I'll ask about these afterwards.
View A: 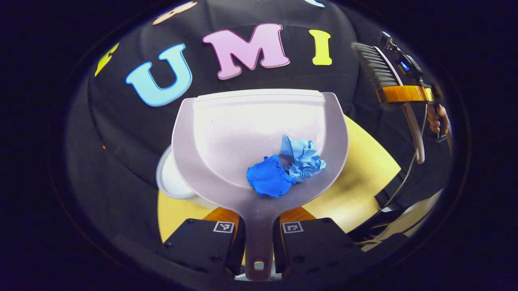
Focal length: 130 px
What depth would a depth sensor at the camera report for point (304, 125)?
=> 139 mm
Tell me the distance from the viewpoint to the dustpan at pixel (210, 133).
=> 143 mm
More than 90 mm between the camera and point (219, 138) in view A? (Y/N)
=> Y
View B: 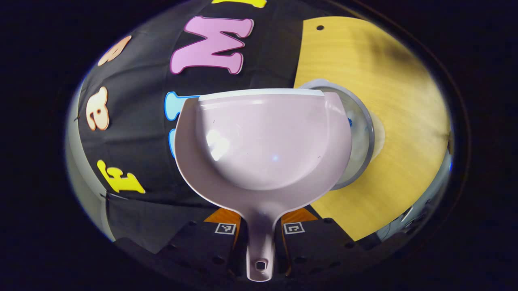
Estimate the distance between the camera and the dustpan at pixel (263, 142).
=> 135 mm
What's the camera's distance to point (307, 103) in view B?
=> 130 mm
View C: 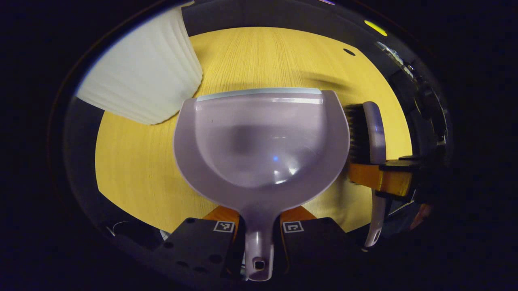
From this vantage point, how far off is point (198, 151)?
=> 138 mm
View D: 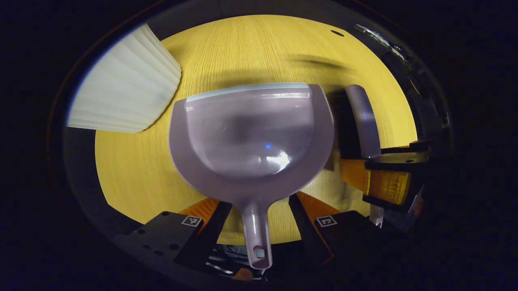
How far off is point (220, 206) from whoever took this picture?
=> 107 mm
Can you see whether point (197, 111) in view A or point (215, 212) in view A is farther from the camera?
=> point (197, 111) in view A
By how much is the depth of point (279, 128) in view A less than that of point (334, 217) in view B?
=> 207 mm
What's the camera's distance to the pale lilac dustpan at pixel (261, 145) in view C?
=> 141 mm
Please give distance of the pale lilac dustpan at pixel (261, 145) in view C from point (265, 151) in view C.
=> 8 mm
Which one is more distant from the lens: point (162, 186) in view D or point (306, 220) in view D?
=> point (162, 186) in view D
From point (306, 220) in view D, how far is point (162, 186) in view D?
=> 201 mm
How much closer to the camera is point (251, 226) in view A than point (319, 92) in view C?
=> 45 mm
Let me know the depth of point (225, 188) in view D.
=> 120 mm
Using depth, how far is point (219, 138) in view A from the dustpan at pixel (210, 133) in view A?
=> 14 mm
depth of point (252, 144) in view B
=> 136 mm
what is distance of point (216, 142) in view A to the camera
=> 143 mm
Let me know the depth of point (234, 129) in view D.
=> 139 mm
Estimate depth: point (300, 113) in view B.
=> 132 mm
